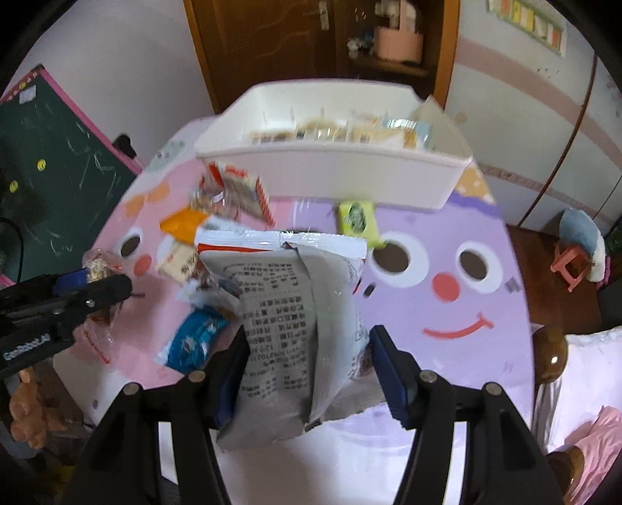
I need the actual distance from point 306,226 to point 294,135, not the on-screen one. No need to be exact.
14 cm
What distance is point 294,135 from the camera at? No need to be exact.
29 cm
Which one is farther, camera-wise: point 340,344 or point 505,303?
point 505,303
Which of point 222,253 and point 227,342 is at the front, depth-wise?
point 222,253
